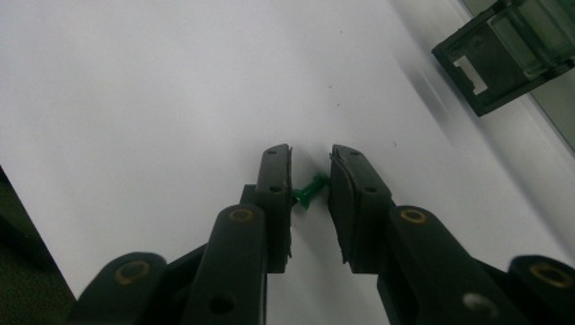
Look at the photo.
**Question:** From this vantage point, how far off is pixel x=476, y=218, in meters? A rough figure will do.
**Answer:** The camera is 0.10 meters from pixel x=476, y=218.

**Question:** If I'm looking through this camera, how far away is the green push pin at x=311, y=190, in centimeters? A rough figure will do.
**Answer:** Maybe 11 centimeters.

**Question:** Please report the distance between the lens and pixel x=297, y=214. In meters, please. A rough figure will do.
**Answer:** Around 0.11 meters.

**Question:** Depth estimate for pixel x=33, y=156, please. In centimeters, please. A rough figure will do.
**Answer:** That's 12 centimeters.

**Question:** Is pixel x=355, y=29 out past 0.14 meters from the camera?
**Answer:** no

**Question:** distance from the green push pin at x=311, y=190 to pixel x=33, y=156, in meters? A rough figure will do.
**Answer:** Just about 0.11 meters.

